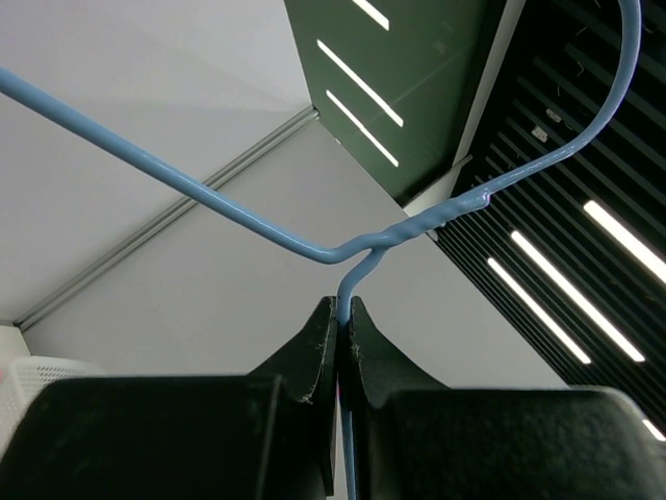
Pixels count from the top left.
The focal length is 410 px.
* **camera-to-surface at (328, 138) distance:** 109.8 cm.
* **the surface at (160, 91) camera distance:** 78.2 cm.
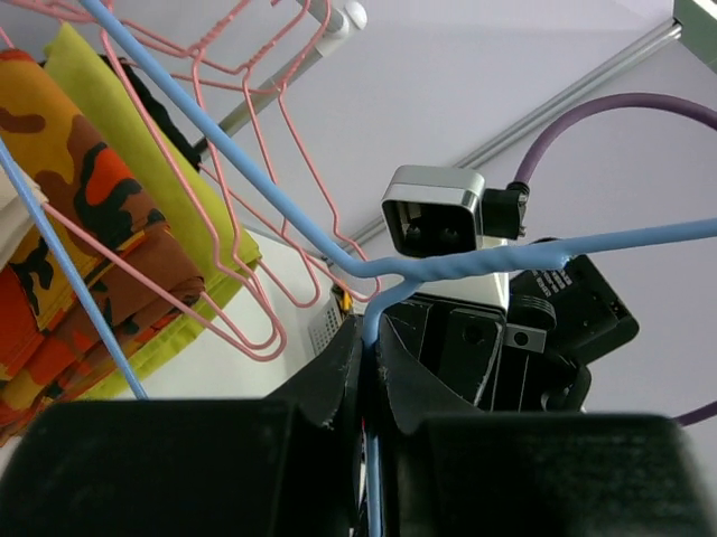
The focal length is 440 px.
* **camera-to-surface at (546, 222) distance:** 95.7 cm.
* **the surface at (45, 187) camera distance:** 35.4 cm.
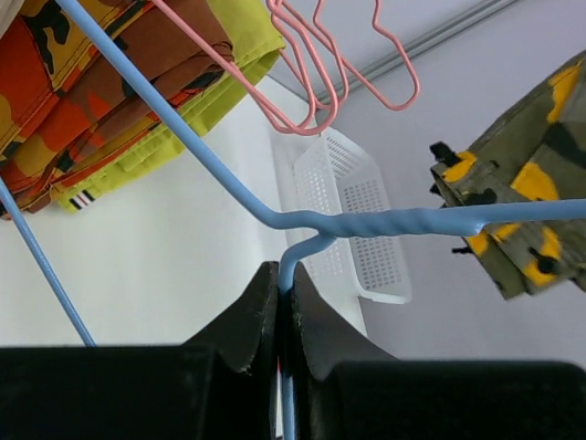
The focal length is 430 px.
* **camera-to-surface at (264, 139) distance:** 85.6 cm.
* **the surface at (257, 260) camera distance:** 70.5 cm.
